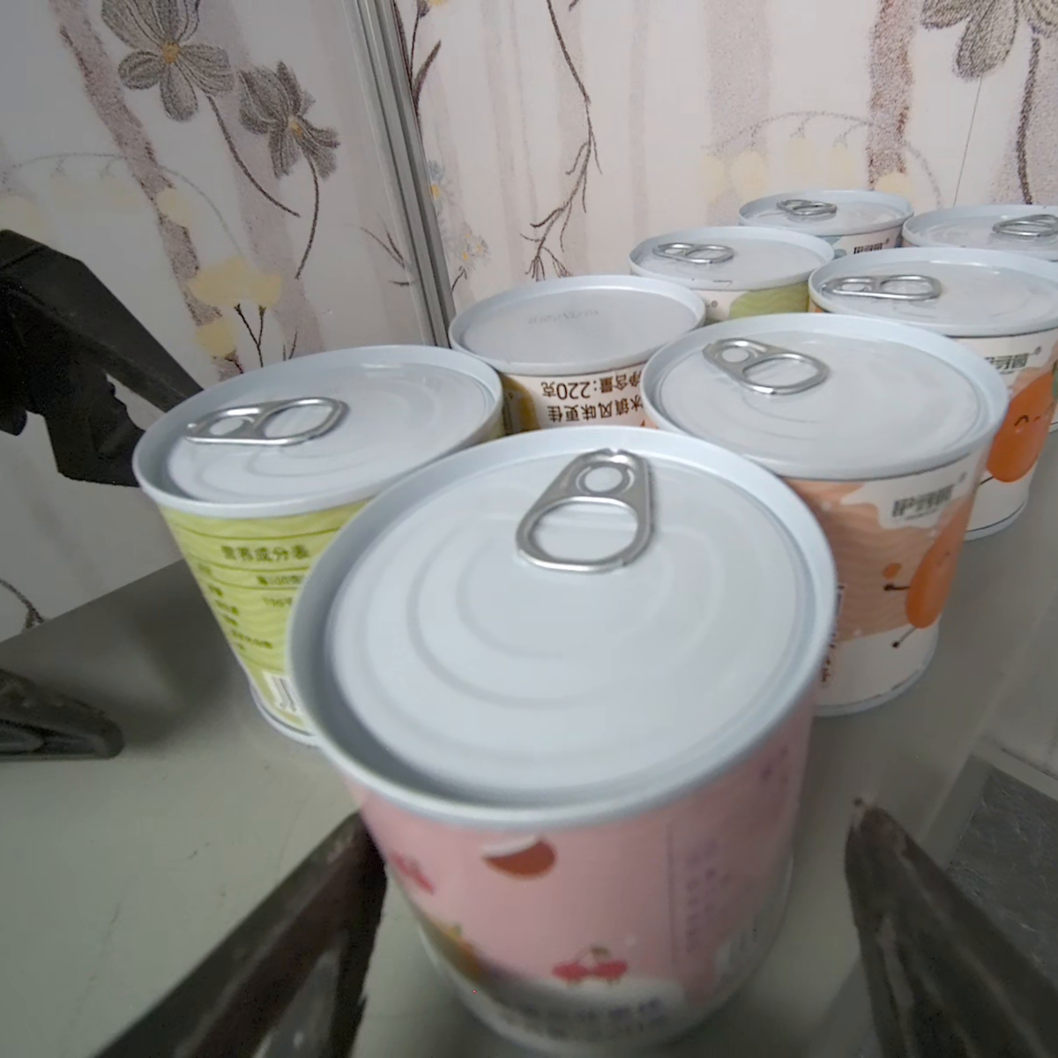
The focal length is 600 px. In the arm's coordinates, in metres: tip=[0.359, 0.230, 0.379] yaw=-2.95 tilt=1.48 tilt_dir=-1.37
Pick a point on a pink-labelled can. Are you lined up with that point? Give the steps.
Pink-labelled can: at (564, 619)
Spot straight below the gripper: (606, 849)
Error right in the image ≈ -0.003 m
Error up in the image ≈ 0.008 m
Image right, in the arm's axes = (cos(yaw), sin(yaw)) = (cos(-2.95), sin(-2.95)) = (-0.982, -0.190)
Image up, in the arm's axes = (-sin(yaw), cos(yaw)) = (0.190, -0.982)
Move = error right × image right + error up × image up = -0.003 × (-0.982, -0.190) + 0.008 × (0.190, -0.982) = (0.004, -0.007) m
Target = tip + move = (0.359, 0.230) + (0.004, -0.007) = (0.363, 0.223) m
Length of the move = √(0.004² + (-0.007)²) = 0.008 m
Lined up (within 0.02 m)? 0.008 < 0.02, so yes
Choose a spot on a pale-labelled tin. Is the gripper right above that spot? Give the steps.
Pale-labelled tin: at (864, 406)
Spot straight below the gripper: (606, 849)
Error right in the image ≈ 0.056 m
Error up in the image ≈ 0.062 m
Image right, in the arm's axes = (cos(yaw), sin(yaw)) = (cos(-2.95), sin(-2.95)) = (-0.982, -0.190)
Image up, in the arm's axes = (-sin(yaw), cos(yaw)) = (0.190, -0.982)
Move = error right × image right + error up × image up = 0.056 × (-0.982, -0.190) + 0.062 × (0.190, -0.982) = (-0.043, -0.072) m
Target = tip + move = (0.359, 0.230) + (-0.043, -0.072) = (0.316, 0.158) m
Length of the move = √((-0.043)² + (-0.072)²) = 0.084 m
Lined up (within 0.02 m)? 0.084 ≥ 0.02, so no
